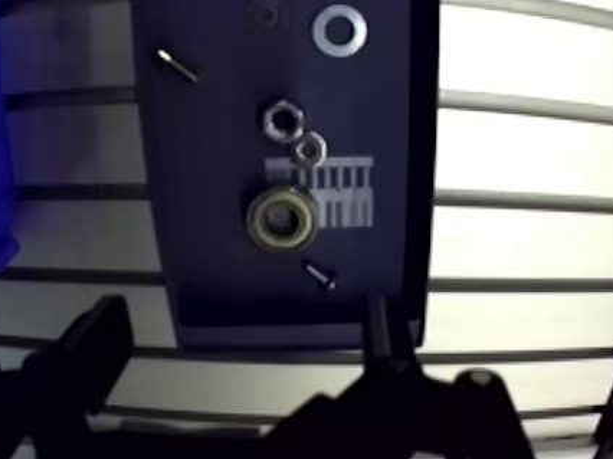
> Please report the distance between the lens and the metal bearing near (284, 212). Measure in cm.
Roughly 26.4 centimeters.
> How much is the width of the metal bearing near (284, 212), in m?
Just about 0.033 meters.
